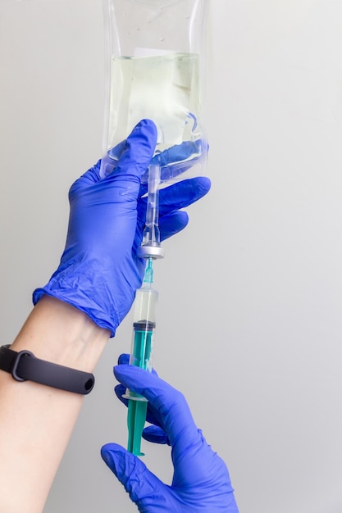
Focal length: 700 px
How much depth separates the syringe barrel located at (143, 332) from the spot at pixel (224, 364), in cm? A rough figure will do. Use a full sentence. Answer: The spot at pixel (224, 364) is more remote from the camera than the syringe barrel located at (143, 332) by 14cm.
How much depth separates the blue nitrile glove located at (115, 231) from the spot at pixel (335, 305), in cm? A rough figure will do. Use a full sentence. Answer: The spot at pixel (335, 305) is more remote from the camera than the blue nitrile glove located at (115, 231) by 10cm.
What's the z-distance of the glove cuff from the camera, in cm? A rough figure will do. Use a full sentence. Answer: The glove cuff has a depth from the camera of 46cm.
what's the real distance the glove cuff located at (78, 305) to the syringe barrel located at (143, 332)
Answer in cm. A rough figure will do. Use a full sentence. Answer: The actual distance between the glove cuff located at (78, 305) and the syringe barrel located at (143, 332) is close to 5cm.
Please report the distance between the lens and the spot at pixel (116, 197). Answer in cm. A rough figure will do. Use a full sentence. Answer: The spot at pixel (116, 197) is at a depth of 50cm.
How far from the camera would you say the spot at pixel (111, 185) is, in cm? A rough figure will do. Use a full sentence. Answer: The camera sees the spot at pixel (111, 185) at a depth of 50cm.
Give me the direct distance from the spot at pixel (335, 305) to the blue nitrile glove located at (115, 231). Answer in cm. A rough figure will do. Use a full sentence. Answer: distance from the spot at pixel (335, 305) to the blue nitrile glove located at (115, 231) is roughly 21cm
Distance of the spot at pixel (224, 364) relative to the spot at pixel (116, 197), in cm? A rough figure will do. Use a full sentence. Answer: The 3D distance between the spot at pixel (116, 197) and the spot at pixel (224, 364) comes to 20cm.
